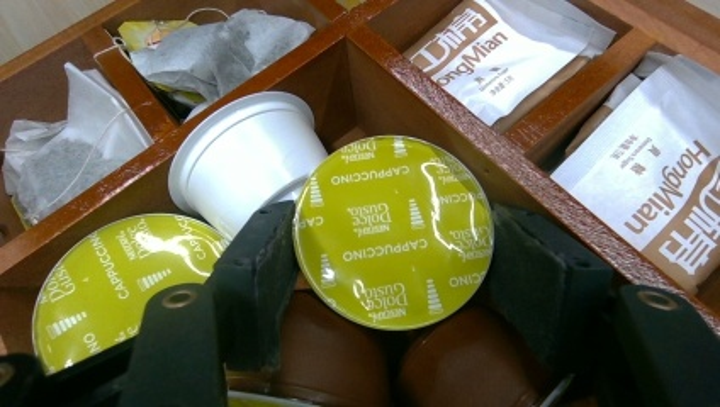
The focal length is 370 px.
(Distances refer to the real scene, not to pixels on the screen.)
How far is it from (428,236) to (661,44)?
8.9cm

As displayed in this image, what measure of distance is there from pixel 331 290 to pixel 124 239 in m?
0.065

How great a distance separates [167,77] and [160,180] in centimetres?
3.3

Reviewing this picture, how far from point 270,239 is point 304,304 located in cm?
1.8

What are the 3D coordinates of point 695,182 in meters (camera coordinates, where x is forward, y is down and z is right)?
(0.100, -0.006, 0.093)

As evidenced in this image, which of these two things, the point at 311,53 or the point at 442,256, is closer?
the point at 442,256

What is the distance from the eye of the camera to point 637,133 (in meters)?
0.103

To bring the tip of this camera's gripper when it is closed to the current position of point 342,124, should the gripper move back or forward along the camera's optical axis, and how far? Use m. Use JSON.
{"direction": "forward", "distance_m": 0.030}

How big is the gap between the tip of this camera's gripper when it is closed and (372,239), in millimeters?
30

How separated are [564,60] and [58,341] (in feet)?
0.543

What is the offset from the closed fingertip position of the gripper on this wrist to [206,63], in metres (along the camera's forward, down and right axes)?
(0.000, -0.052, -0.056)

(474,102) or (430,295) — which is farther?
(474,102)

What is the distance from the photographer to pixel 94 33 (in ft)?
0.397

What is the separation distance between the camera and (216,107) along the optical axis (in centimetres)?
10.7

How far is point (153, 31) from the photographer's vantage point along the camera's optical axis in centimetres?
12.9

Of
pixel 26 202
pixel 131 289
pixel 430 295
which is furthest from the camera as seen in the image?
pixel 26 202

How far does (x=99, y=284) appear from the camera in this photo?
0.098 m

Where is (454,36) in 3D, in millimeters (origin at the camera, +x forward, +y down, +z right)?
(129, -59, 34)

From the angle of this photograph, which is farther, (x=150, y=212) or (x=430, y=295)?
(x=150, y=212)

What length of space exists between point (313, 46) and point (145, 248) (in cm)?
7.7

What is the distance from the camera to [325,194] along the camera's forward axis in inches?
3.38

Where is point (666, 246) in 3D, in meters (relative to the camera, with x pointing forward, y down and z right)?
(0.094, 0.011, 0.079)

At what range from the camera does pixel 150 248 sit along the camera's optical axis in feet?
0.342

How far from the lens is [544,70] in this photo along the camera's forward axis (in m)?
0.118

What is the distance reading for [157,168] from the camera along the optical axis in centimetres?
10.2

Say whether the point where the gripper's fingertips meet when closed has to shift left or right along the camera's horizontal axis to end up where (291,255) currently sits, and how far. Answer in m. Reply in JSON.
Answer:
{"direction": "left", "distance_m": 0.024}

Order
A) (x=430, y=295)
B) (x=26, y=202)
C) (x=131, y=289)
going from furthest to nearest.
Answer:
(x=26, y=202)
(x=131, y=289)
(x=430, y=295)
